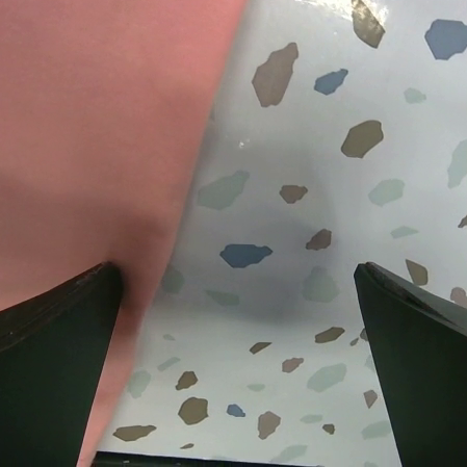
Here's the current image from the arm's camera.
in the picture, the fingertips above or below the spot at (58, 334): above
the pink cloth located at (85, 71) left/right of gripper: left
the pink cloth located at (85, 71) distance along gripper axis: 3 cm
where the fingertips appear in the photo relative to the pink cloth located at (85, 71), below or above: below
